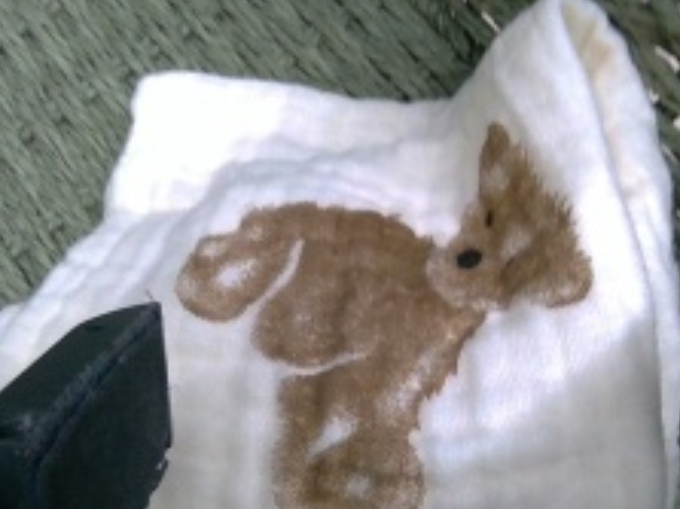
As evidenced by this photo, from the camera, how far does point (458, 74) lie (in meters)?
0.18

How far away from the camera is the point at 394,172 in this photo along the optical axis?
16.1 centimetres

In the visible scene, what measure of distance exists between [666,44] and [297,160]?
8.7cm

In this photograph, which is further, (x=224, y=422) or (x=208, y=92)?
(x=208, y=92)

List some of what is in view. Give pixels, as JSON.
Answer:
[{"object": "cloth", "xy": [455, 434]}]

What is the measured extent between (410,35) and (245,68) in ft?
0.15

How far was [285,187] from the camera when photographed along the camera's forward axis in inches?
6.27

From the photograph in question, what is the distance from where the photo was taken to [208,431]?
0.13m

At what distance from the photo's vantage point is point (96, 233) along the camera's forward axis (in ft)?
0.55

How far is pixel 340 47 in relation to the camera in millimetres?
186

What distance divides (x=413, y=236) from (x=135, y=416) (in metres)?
0.08

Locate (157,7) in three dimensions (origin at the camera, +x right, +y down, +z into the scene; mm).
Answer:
(-51, -69, 192)

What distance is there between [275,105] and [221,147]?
18 millimetres

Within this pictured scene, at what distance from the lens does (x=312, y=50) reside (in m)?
0.19

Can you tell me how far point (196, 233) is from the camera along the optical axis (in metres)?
0.15

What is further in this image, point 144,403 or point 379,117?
point 379,117

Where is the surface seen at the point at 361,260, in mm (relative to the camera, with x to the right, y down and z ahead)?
(5, 1, 145)
